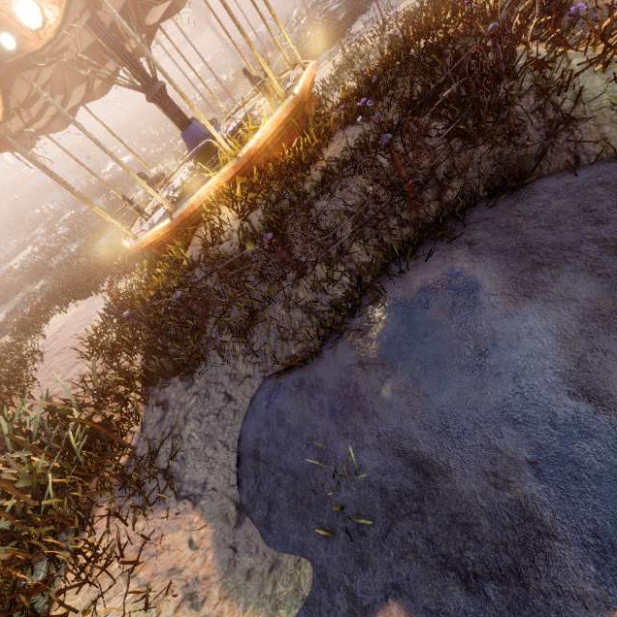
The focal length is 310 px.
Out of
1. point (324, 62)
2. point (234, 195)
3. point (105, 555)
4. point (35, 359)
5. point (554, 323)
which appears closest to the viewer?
point (554, 323)

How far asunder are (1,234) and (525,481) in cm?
5045

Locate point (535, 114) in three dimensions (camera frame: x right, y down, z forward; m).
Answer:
(2.90, -2.48, 3.97)

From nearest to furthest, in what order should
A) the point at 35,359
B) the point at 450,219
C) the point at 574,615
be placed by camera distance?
the point at 574,615 → the point at 450,219 → the point at 35,359

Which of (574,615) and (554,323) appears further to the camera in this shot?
(554,323)

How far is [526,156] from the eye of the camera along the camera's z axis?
12.5 feet

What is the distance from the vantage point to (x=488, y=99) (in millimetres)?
4390

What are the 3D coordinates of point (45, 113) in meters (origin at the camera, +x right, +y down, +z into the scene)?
(-7.06, -5.21, 8.31)

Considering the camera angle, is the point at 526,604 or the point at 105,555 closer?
the point at 526,604

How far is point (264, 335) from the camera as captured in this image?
5.05 meters

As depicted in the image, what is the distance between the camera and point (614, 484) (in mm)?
2097

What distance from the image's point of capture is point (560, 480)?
2.26 m

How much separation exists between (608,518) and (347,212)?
4.27 metres

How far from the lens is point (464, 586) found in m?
2.24

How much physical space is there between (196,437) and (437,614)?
138 inches

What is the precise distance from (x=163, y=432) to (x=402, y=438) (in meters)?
3.47

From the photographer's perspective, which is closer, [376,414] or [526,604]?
[526,604]

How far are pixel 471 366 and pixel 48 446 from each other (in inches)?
243

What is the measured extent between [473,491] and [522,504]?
1.07 ft

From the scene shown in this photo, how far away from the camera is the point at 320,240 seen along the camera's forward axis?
194 inches

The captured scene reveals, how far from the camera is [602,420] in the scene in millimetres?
2312

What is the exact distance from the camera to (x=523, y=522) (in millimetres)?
2251

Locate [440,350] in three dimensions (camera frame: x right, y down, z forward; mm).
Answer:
(1444, 459, 3389)
